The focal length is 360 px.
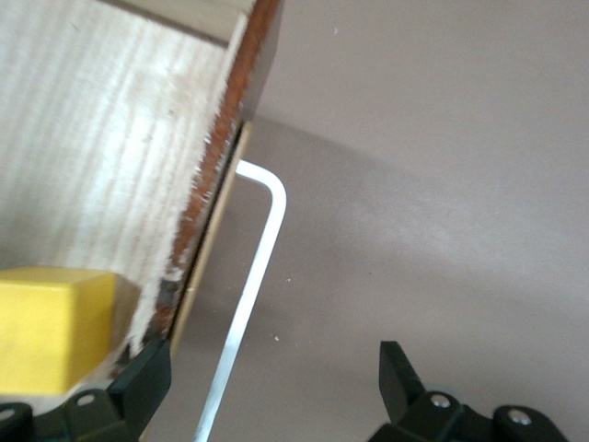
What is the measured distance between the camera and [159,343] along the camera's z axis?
0.147 meters

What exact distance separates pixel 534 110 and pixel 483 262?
0.160 m

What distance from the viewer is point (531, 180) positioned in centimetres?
35.1

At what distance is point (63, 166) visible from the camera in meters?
0.202

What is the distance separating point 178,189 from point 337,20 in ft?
0.804

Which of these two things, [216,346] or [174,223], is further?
[216,346]

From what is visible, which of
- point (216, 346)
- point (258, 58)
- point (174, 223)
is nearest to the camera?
point (258, 58)

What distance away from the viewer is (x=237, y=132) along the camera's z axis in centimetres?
16.6

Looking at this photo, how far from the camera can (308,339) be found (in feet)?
1.087

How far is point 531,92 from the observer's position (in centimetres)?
35.2

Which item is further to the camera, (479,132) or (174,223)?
(479,132)

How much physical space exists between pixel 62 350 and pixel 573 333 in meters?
0.426

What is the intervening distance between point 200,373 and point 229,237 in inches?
5.00

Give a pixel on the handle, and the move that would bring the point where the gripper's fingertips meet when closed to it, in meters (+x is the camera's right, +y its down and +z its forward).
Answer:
(262, 248), offset (-0.021, -0.041, 0.164)

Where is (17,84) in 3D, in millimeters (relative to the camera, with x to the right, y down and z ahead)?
(-158, -79, 200)

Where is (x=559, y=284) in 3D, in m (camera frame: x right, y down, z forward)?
(0.259, 0.058, 0.349)

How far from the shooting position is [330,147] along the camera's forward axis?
0.337 metres

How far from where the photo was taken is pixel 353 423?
1.089 ft
